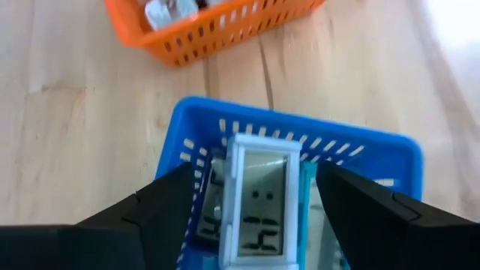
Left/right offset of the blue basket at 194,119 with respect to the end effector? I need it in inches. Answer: It comes to 1.3 inches to the left.
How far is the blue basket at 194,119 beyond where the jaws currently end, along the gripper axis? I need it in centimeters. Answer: About 2.5 centimeters.
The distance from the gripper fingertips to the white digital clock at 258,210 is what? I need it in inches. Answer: Looks like 0.8 inches.
